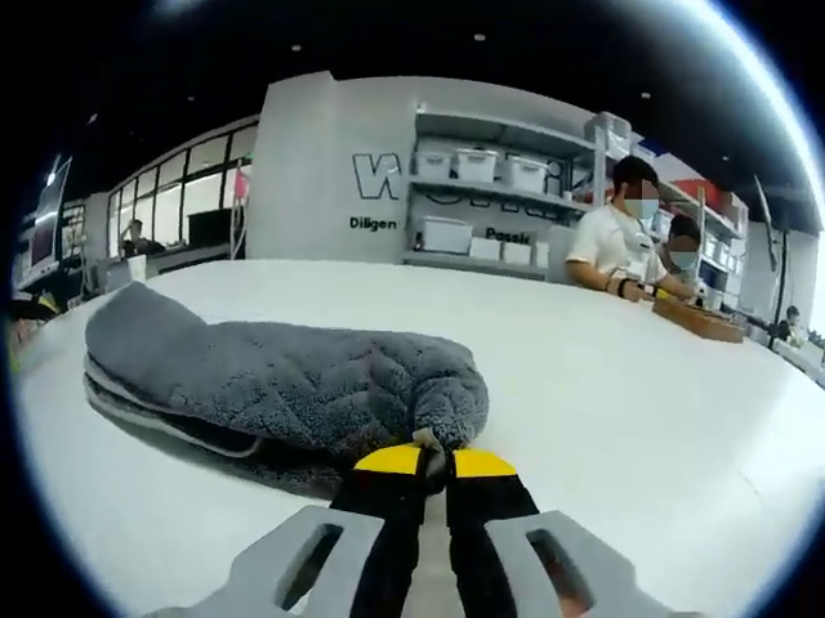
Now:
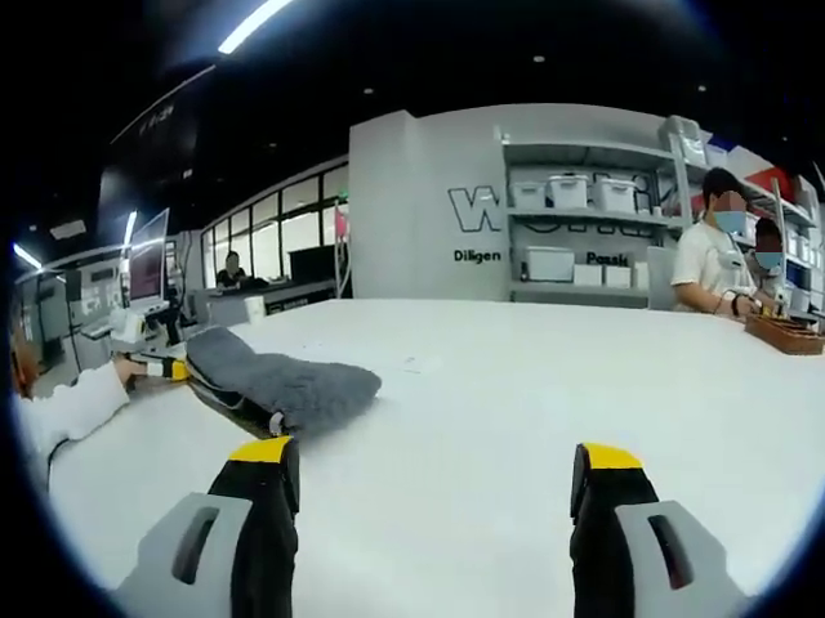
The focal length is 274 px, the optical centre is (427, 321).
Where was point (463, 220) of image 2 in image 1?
[363, 187]
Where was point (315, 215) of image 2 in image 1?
[218, 177]
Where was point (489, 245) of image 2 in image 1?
[386, 213]
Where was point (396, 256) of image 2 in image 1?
[291, 221]
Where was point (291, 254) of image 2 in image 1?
[191, 217]
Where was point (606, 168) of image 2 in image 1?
[521, 149]
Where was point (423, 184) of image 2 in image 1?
[329, 148]
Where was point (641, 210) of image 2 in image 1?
[550, 193]
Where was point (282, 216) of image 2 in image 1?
[187, 178]
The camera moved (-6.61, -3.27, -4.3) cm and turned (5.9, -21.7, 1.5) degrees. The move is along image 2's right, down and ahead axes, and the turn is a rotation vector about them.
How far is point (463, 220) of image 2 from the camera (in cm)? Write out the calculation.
Same point in image 1: (363, 187)
Lens distortion: too large to triangulate
Depth ≈ 255.5 cm
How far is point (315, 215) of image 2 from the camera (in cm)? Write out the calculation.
Same point in image 1: (218, 177)
Lens distortion: too large to triangulate
Depth ≈ 378.0 cm
